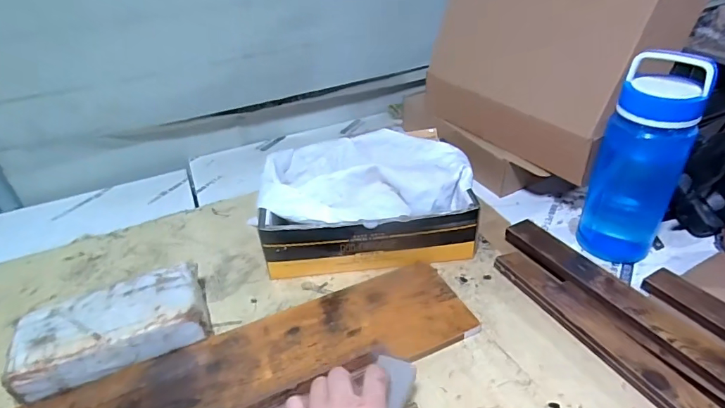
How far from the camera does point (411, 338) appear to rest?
553mm

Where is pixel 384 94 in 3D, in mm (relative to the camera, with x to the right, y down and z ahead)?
(54, -267, 1097)

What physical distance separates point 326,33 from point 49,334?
2.476ft

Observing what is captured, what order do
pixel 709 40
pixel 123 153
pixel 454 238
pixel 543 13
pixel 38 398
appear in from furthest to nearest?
pixel 709 40 → pixel 123 153 → pixel 543 13 → pixel 454 238 → pixel 38 398

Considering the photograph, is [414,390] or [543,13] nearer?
[414,390]

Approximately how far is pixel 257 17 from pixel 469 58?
43.0 cm

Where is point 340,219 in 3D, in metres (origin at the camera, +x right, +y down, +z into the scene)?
(-0.030, 0.020, 0.607)

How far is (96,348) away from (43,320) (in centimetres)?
8.8

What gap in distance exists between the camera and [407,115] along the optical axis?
39.22 inches

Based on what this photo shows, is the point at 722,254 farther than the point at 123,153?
No

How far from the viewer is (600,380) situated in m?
0.501

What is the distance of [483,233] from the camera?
0.735 meters

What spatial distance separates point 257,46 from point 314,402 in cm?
75.9

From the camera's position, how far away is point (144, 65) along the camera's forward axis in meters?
0.900

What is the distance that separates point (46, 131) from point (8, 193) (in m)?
0.144

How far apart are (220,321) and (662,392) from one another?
0.515 metres

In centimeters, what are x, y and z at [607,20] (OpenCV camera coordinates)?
(40.8, -30.7, 75.1)

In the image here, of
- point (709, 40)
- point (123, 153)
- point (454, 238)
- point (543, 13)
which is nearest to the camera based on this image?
point (454, 238)

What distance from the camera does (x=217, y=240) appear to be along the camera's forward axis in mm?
742

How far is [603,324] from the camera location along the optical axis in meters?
0.542

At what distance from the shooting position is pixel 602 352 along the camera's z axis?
0.510 metres

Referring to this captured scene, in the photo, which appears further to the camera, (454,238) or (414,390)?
(454,238)

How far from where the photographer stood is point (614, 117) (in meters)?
0.602
